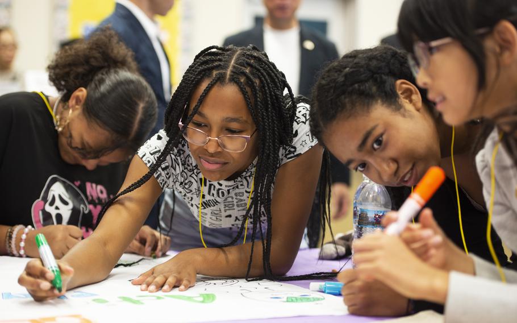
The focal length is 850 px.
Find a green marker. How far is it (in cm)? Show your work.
Pixel: (49, 260)
Endpoints: (38, 233), (61, 290)
Size in pixels = √((61 - 38)² + (290 - 233)²) = 61 px
Actual size ≈ 12.0 cm
Depth = focal length × actual size / size in pixels = 850 × 12.0 / 61 = 167.2 cm
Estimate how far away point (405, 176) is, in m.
1.724
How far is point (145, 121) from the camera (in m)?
2.277
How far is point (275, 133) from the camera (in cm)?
193.0
